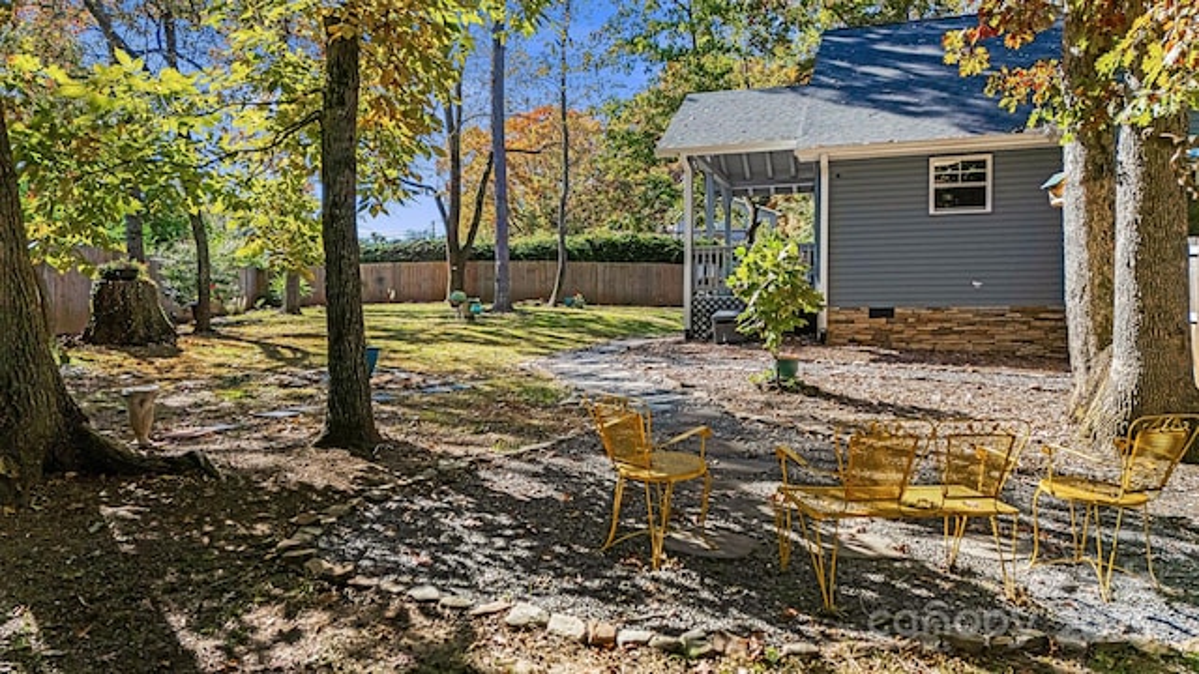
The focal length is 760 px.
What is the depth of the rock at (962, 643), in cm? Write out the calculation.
Endpoints: (941, 641), (988, 645)
Real span ≈ 17.6 cm
Apparent span = √((988 − 941)² + (645 − 641)²) = 47 px
Depth = focal length × real span ÷ apparent span = 760 × 17.6 ÷ 47 = 284.6 cm
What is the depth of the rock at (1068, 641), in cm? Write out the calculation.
Endpoints: (1053, 642), (1087, 642)
Real span ≈ 12.8 cm
Apparent span = 1087 − 1053 = 34 px
Depth = focal length × real span ÷ apparent span = 760 × 12.8 ÷ 34 = 286.1 cm
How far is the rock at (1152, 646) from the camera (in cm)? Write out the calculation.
Endpoints: (1129, 640), (1176, 651)
Real span ≈ 18.3 cm
Apparent span = √((1176 − 1129)² + (651 − 640)²) = 48 px
Depth = focal length × real span ÷ apparent span = 760 × 18.3 ÷ 48 = 289.8 cm
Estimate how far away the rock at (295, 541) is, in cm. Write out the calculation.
Endpoints: (275, 550), (314, 536)
Real span ≈ 21.0 cm
Apparent span = √((314 − 275)² + (550 − 536)²) = 41 px
Depth = focal length × real span ÷ apparent span = 760 × 21.0 ÷ 41 = 389.3 cm
